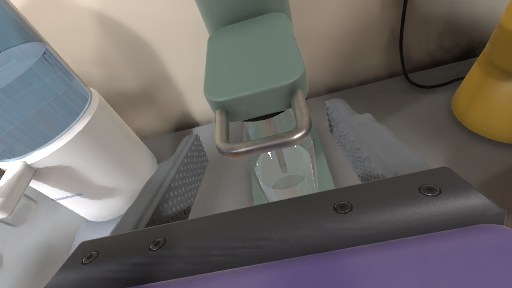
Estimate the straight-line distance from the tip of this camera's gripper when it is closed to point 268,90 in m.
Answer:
0.030

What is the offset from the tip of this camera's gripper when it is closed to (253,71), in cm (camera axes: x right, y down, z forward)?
(-0.7, -4.7, 1.5)

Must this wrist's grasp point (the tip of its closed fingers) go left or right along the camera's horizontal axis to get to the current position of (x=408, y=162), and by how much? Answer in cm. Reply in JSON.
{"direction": "right", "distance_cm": 4.8}

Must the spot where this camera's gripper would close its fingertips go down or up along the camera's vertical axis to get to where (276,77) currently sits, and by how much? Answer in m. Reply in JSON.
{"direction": "up", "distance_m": 0.039}

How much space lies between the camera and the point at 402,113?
47.7cm

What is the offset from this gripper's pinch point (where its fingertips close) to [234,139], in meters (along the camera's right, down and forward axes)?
(-0.049, -0.002, 0.356)

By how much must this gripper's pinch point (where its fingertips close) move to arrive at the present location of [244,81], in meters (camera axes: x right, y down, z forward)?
(-0.014, -0.038, 0.010)

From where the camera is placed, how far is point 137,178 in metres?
0.473

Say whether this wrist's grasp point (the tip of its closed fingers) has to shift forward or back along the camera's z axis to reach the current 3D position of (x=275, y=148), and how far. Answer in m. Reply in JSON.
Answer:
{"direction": "back", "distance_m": 0.021}

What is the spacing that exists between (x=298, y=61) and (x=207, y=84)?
2.78 inches

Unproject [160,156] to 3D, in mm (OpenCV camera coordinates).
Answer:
(-203, 27, 566)

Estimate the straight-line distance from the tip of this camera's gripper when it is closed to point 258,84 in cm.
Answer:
3.5

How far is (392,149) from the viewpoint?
0.336 ft

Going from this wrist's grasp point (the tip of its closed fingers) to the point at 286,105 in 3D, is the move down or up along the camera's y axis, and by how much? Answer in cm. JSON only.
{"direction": "up", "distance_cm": 2.1}

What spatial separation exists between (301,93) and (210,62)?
8.7cm

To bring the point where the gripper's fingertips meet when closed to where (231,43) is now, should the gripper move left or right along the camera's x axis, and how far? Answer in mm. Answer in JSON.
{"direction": "left", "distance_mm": 27}

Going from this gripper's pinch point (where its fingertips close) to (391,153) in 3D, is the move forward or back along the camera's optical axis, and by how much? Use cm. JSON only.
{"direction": "back", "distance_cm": 8.6}

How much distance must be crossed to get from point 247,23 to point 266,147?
0.148 m

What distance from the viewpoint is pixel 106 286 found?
6.5 centimetres

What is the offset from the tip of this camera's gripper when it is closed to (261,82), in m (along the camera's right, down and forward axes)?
(-0.002, -0.036, 0.004)
